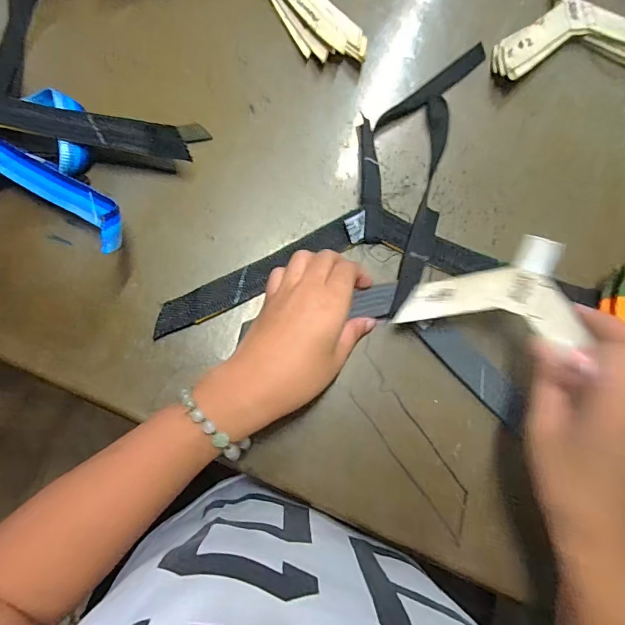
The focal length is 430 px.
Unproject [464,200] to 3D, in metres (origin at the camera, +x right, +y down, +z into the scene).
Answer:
(0.132, -0.100, 0.388)

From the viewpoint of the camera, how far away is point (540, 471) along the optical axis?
0.918 feet

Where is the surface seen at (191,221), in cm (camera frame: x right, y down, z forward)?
(-10.3, -7.8, 35.7)

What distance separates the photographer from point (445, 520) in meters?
0.337

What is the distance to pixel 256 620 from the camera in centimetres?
19.5

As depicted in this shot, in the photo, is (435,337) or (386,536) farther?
(435,337)

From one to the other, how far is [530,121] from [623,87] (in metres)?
0.096

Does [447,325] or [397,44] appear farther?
[397,44]

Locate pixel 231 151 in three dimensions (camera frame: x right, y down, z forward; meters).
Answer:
(-0.073, -0.144, 0.373)

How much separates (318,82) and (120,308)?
0.890 ft

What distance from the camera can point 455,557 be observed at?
330mm

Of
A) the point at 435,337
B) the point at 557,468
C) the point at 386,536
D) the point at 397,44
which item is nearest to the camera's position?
the point at 557,468

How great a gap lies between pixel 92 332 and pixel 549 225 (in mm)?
392

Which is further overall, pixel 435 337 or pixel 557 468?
pixel 435 337

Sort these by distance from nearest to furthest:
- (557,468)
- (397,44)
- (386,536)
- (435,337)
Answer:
1. (557,468)
2. (386,536)
3. (435,337)
4. (397,44)

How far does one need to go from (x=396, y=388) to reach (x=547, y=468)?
0.364ft

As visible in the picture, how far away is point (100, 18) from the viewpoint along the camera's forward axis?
0.385m

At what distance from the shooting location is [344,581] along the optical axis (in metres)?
0.249

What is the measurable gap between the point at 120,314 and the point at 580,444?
0.323 metres

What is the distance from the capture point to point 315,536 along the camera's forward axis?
294mm

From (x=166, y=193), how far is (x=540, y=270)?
295 mm

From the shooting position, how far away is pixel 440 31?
41.4 centimetres

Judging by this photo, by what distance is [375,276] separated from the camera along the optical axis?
36.3cm
